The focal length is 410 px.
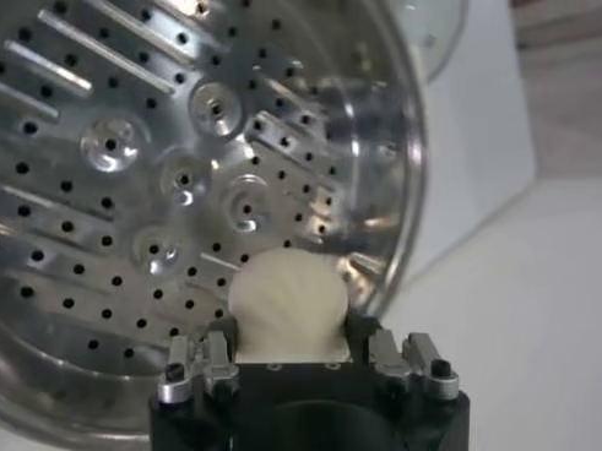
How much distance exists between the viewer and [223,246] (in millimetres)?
284

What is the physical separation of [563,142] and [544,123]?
11.0 centimetres

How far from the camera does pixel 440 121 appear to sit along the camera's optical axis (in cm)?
58.0

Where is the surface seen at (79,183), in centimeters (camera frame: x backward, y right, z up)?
(-23.4, -13.3, 2.5)

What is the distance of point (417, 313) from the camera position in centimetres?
55.7

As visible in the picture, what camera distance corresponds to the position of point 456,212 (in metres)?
0.624

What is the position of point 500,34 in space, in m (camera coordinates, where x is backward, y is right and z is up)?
(-0.616, 0.294, 0.281)

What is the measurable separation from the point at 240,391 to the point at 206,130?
0.177 m

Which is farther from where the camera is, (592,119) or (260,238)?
(592,119)

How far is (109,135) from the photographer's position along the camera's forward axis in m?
0.239

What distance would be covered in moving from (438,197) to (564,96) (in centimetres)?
62.2

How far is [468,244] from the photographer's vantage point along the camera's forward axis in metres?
0.640

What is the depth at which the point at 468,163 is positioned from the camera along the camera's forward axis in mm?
621

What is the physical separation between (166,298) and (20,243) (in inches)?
3.64

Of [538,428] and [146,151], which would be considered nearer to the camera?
[146,151]

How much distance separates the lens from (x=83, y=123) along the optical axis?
231 mm

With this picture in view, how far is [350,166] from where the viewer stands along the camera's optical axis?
32.1cm

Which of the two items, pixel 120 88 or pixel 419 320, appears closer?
pixel 120 88

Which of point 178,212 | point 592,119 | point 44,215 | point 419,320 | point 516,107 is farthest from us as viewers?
point 592,119

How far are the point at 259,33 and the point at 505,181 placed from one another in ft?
1.754

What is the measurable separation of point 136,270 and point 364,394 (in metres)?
0.171

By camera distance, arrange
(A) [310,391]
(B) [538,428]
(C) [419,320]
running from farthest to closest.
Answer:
(C) [419,320] → (B) [538,428] → (A) [310,391]

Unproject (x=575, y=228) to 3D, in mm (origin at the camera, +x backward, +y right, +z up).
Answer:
(-596, 390, -5)
